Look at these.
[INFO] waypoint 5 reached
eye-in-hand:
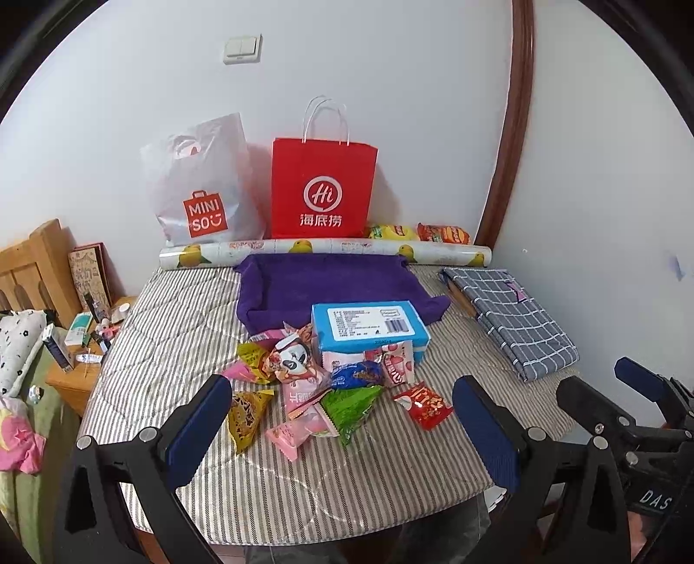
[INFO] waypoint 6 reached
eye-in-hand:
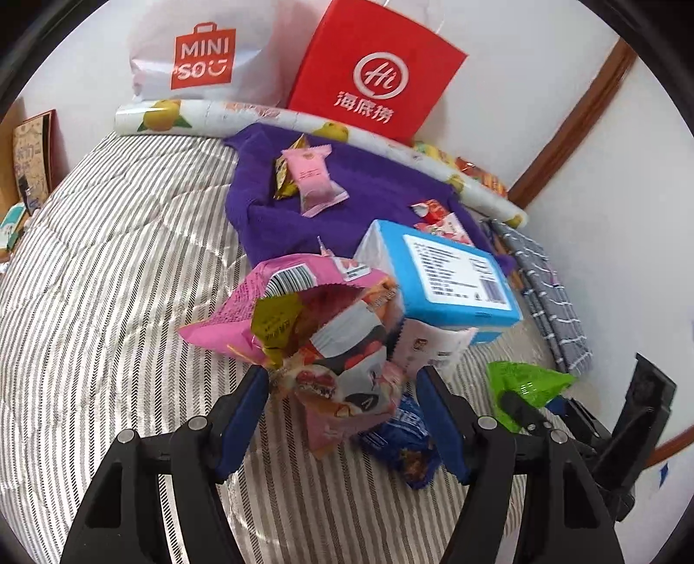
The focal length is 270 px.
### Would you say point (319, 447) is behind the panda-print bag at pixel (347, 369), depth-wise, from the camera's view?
yes

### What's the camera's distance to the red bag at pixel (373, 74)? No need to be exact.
29 cm

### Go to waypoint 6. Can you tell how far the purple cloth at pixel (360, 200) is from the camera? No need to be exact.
32 cm

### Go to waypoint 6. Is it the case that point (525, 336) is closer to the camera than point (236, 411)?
no

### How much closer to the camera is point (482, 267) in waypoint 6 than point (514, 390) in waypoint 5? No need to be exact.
12 cm

